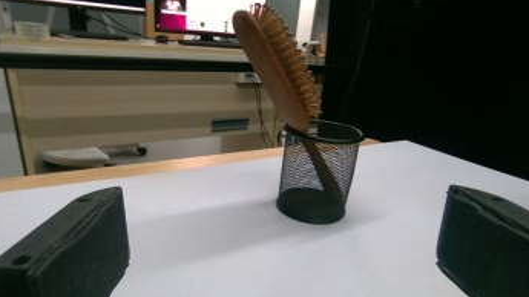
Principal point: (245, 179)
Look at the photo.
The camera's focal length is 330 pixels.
Write the position of the wooden hairbrush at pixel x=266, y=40 relative to the camera as x, y, z, in centimetres, using the axes x right, y up, z backward.

[1.7, 11.8, -28.3]

Locate the cup in 3D relative to the camera. Output x, y, z in centimetres, where the axes are x right, y up, z backward.

[7.6, 2.9, -33.8]

